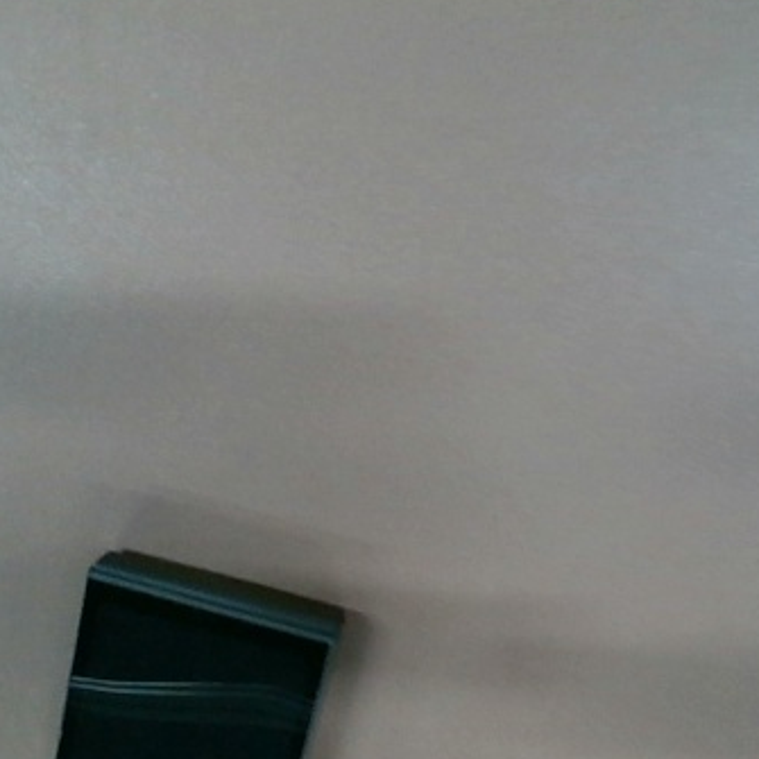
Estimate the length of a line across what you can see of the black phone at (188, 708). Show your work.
Physical span ≈ 6.7 cm
Endpoints: (70, 677), (304, 740)
Apparent span = sqrt((304 - 70)^2 + (740 - 677)^2) = 242 px
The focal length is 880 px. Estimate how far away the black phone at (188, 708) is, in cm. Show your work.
Distance = focal length * physical span / apparent span = 880 * 6.7 / 242 = 24.4 cm
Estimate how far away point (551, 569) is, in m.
0.25
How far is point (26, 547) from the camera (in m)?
0.25
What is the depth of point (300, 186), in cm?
22.9
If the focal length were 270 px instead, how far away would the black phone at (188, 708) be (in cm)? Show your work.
Distance = focal length * physical span / apparent span = 270 * 6.7 / 242 = 7.5 cm
